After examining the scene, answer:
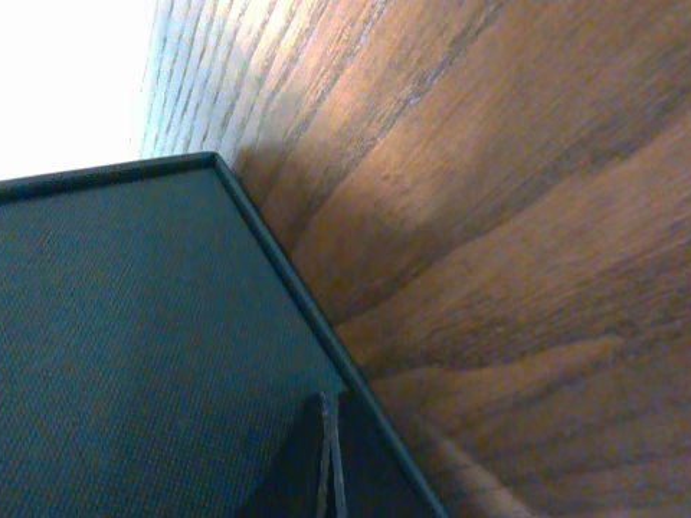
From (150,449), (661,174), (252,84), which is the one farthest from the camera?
(252,84)

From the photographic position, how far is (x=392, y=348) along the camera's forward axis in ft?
0.327

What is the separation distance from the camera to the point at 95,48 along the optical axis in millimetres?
181

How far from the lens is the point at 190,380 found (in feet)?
0.287

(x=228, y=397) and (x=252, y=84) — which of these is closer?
(x=228, y=397)

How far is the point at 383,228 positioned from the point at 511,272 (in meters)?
0.027

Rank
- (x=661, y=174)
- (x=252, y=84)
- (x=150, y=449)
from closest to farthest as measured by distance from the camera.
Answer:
(x=661, y=174) → (x=150, y=449) → (x=252, y=84)

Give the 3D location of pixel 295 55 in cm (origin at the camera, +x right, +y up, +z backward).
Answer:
(-1.0, 4.3, -9.7)

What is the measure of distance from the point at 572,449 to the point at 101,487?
0.075 metres

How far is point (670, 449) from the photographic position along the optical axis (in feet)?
0.211

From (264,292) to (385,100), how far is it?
0.165ft

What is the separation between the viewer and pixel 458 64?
2.82 inches

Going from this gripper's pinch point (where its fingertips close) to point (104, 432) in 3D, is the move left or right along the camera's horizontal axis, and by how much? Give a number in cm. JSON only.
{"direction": "left", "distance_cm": 3.6}

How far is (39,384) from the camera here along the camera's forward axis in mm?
75

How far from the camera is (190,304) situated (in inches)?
3.81

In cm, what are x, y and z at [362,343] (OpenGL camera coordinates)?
(0.4, -1.9, -10.7)

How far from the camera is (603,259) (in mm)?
64

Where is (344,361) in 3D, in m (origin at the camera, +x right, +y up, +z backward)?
(0.000, -0.023, -0.105)

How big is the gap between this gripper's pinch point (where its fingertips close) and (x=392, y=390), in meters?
0.018

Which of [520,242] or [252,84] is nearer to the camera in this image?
[520,242]

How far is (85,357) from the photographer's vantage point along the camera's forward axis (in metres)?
0.081

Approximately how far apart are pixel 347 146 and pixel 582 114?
0.145ft

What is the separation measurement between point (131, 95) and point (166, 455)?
5.38 inches

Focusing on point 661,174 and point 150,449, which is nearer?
point 661,174

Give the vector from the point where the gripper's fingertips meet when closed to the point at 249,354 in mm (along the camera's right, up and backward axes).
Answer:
(-15, 14, -1)

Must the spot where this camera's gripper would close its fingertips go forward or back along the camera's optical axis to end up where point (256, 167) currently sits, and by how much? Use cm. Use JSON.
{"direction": "forward", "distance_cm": 2.3}
